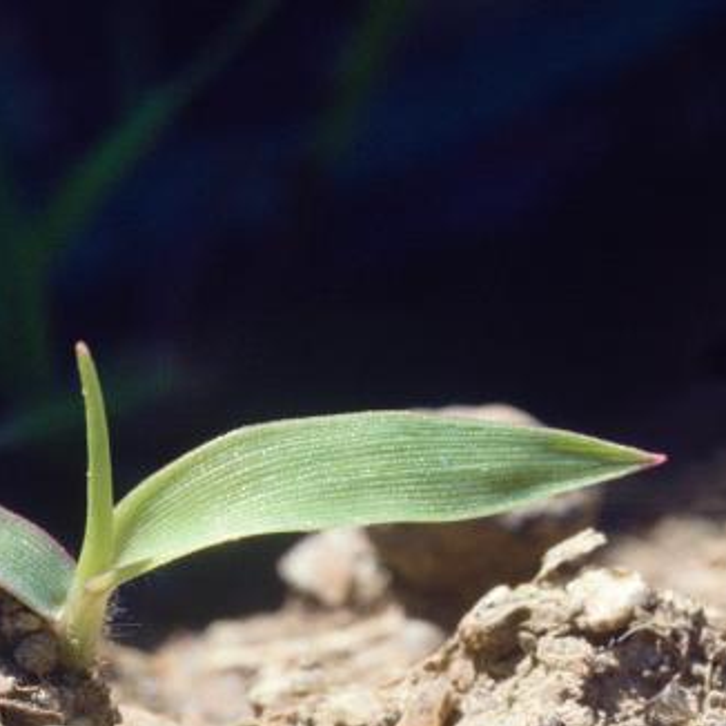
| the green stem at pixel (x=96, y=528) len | 1.4 centimeters |
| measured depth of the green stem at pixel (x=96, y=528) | 9.6 centimeters |
